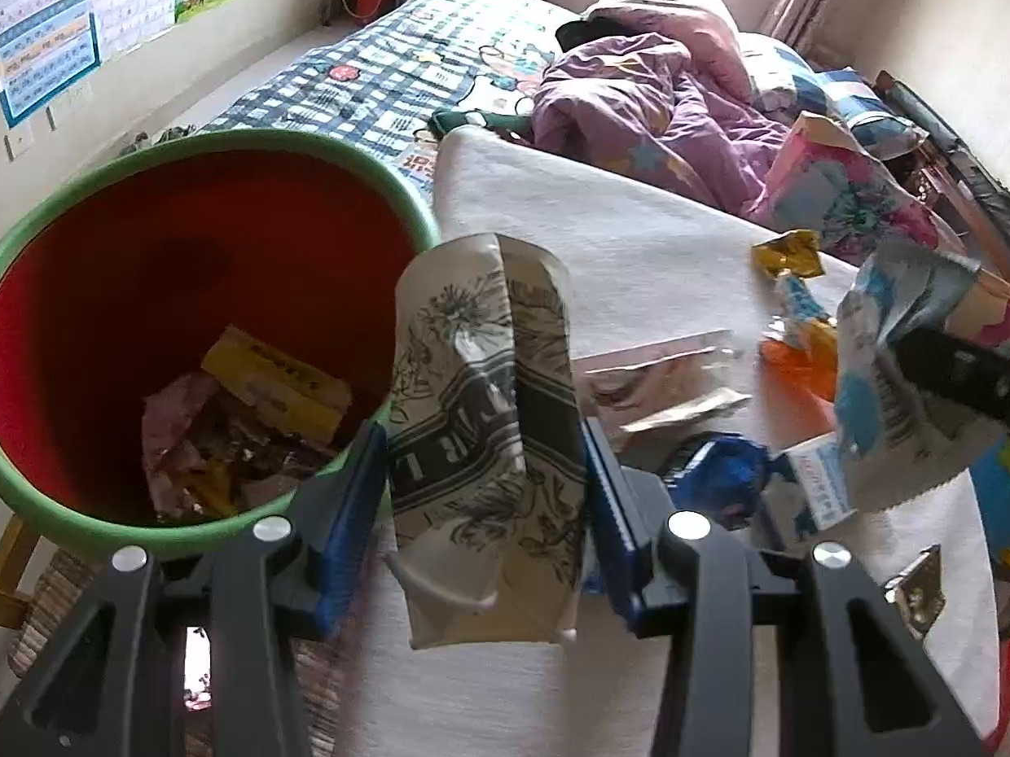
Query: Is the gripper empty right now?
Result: No, it is holding something between its jaws.
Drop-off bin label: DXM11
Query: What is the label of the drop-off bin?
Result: The drop-off bin is labeled DXM11.
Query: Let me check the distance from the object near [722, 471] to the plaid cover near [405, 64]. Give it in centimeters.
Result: 124.9 centimetres
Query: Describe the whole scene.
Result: A gripper holds a cream-colored paper-like wrapper with dark floral drawings above a table with a pale cover. A round container with a green rim and red inside sits on the left with some wrappers in it, and more crumpled wrappers lie on the table to the right. Behind the table is a bed with a checked cover and rumpled bedding.
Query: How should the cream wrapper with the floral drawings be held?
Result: Gently, so it doesn't crush or tear.
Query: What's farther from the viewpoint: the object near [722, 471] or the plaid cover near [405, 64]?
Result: the plaid cover
